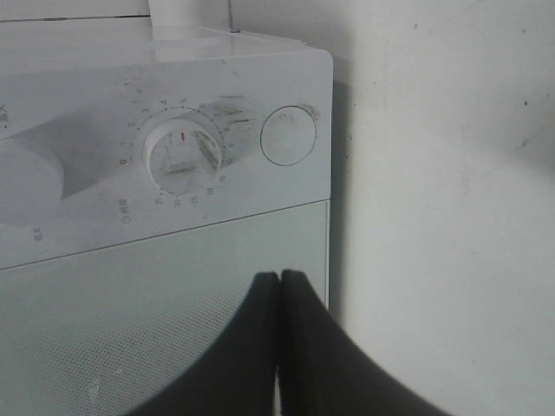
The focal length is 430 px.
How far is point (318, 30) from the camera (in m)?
0.291
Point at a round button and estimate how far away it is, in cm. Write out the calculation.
Pixel: (288, 138)
Edge pixels: (288, 107), (288, 165)
Apparent size = 165 - 107 = 58 px
Real size: about 3.4 cm
Distance from the camera = focal length * real size / apparent size = 430 * 3.4 / 58 = 25.2 cm
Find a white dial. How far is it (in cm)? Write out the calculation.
Pixel: (182, 152)
Edge pixels: (153, 129), (208, 184)
Apparent size = sqrt((208 - 153)^2 + (184 - 129)^2) = 78 px
Real size: about 3.8 cm
Distance from the camera = focal length * real size / apparent size = 430 * 3.8 / 78 = 20.9 cm
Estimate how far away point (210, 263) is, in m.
0.263
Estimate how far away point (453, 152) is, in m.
0.196
